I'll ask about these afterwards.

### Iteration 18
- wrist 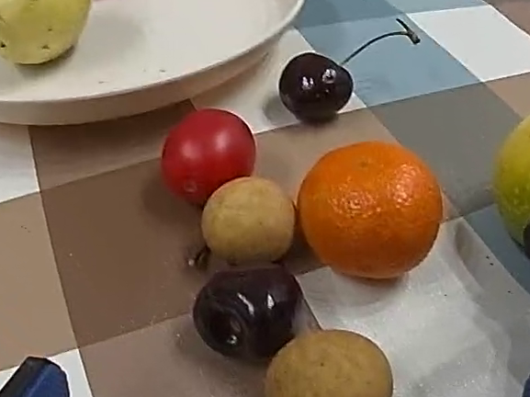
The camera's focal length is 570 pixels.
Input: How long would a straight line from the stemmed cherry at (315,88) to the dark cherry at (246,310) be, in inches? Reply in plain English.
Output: The Euclidean distance from the stemmed cherry at (315,88) to the dark cherry at (246,310) measures 4.8 inches.

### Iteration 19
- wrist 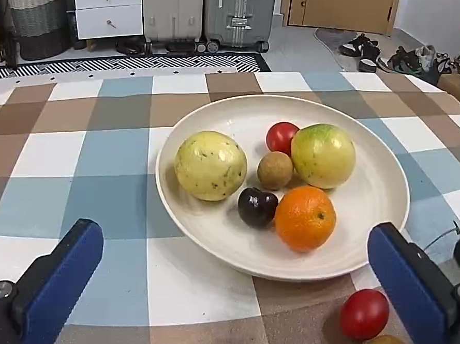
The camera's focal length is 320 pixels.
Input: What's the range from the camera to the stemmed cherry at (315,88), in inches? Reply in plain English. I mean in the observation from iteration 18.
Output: The distance from the camera to the stemmed cherry at (315,88) is 9.7 inches.
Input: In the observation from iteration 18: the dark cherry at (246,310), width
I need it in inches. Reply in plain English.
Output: The estimated width of the dark cherry at (246,310) is 1.3 inches.
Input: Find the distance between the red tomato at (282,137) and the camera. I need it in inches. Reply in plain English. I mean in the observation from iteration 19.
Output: Seen from the camera, the red tomato at (282,137) lies at a depth of 12.4 inches.
